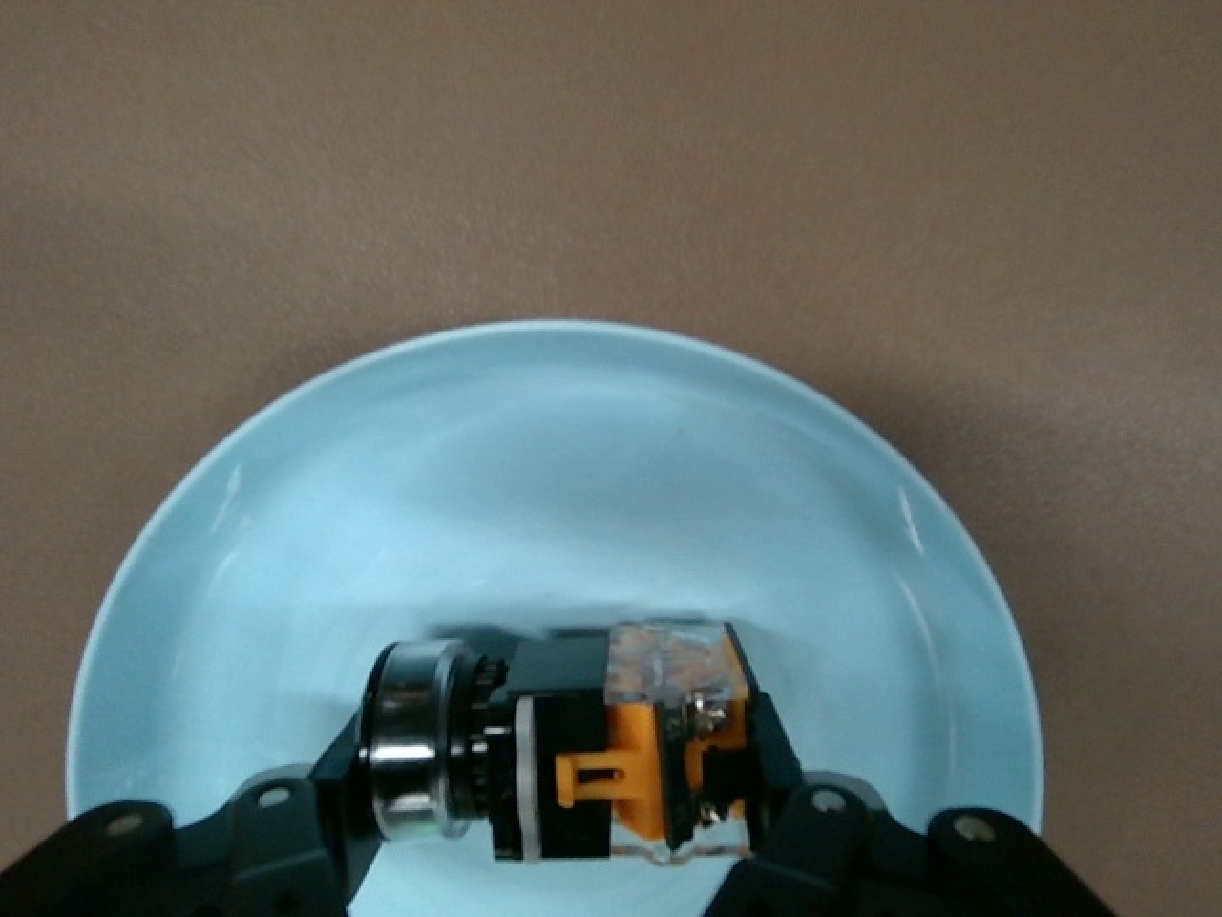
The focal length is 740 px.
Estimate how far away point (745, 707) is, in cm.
12.6
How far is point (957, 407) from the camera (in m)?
0.15
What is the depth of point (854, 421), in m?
0.13
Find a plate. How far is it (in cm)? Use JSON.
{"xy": [527, 478], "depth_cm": 14.9}
